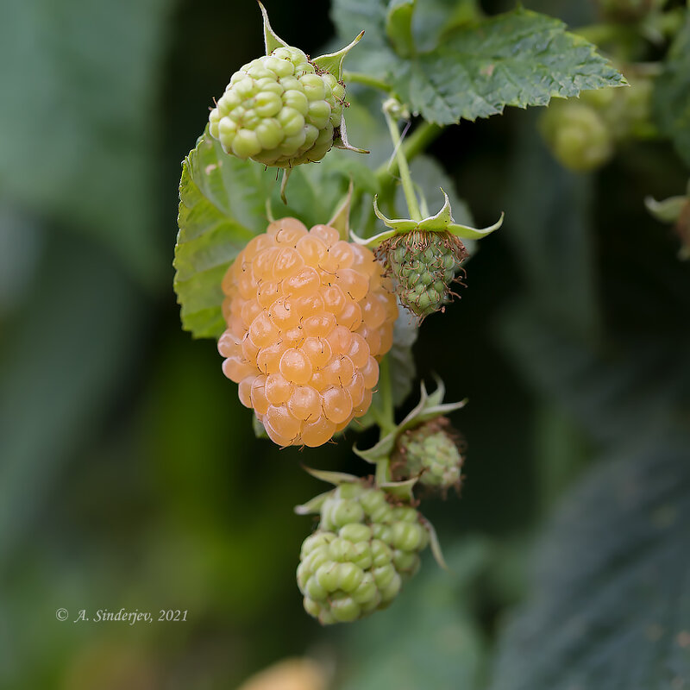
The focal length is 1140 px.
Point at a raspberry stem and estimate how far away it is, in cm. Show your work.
Position in the image: (402, 161)
Endpoints: (387, 100), (416, 220)
Size in the image = √((416 - 387)² + (220 - 100)²) = 123 px
Real size ≈ 1.4 cm
Distance = focal length × real size / size in the image = 1140 × 1.4 / 123 = 13.0 cm
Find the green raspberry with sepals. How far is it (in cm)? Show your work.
Position in the image: (359, 551)
Endpoints: (321, 622), (390, 494)
Size in the image = √((390 - 321)² + (622 - 494)²) = 145 px
Real size ≈ 1.7 cm
Distance = focal length × real size / size in the image = 1140 × 1.7 / 145 = 13.4 cm
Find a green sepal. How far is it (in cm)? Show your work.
Position in the image: (426, 225)
Endpoints: (350, 234), (502, 222)
Size in the image = √((502 - 350)² + (234 - 222)²) = 152 px
Real size ≈ 1.7 cm
Distance = focal length × real size / size in the image = 1140 × 1.7 / 152 = 12.8 cm
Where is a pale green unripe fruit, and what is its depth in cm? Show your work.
Position in the image: (279, 111)
Endpoints: (209, 128), (343, 94)
Size in the image = √((343 - 209)² + (128 - 94)²) = 138 px
Real size ≈ 1.4 cm
Distance = focal length × real size / size in the image = 1140 × 1.4 / 138 = 11.6 cm
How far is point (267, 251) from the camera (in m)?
0.13
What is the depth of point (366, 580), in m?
0.13
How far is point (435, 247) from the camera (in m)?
0.13
